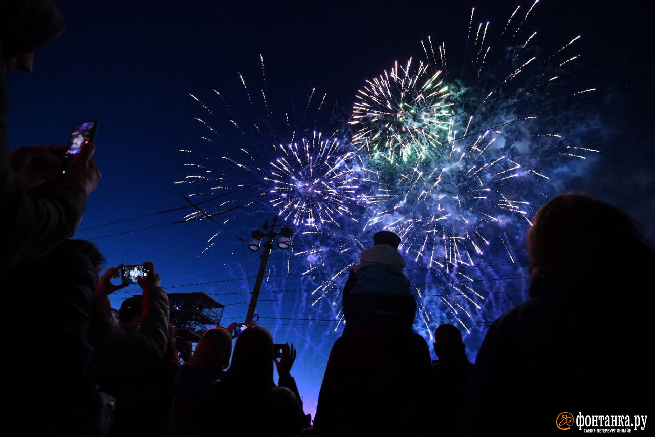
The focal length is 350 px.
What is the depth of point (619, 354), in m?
0.640
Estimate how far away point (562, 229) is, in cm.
83.4
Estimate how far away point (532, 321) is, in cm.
72.2
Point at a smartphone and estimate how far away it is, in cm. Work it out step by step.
Location: (78, 141)
Opposite edges: (61, 173), (91, 121)
Size in pixels = sqrt((91 - 61)^2 + (173 - 121)^2) = 60 px
Actual size: about 14.3 cm
Distance = focal length * actual size / size in pixels = 350 * 14.3 / 60 = 83.4 cm
